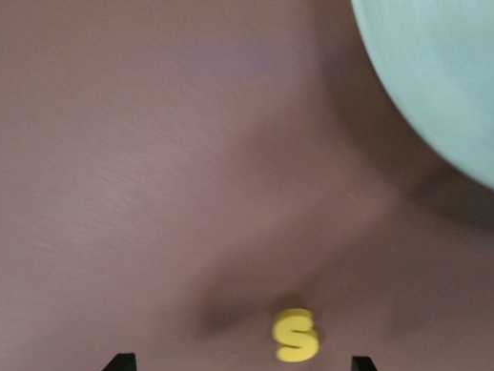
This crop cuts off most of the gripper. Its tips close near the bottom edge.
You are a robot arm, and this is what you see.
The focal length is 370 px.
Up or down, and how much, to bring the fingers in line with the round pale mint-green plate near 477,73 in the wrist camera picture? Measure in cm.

12 up

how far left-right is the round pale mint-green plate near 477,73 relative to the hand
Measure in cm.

9 to the right

